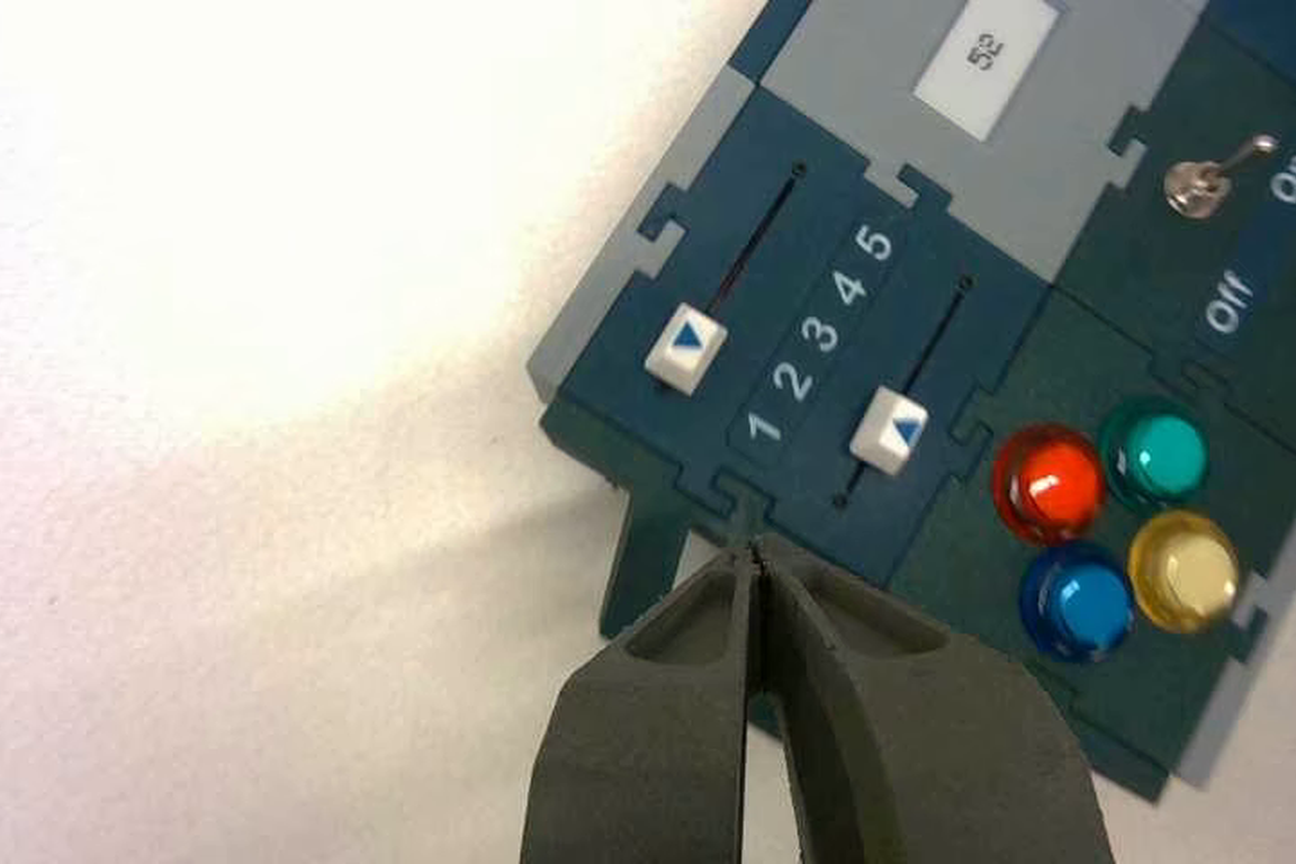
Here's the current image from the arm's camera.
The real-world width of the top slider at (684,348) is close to 1.4 centimeters.
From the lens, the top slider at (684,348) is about 18.9 centimeters away.
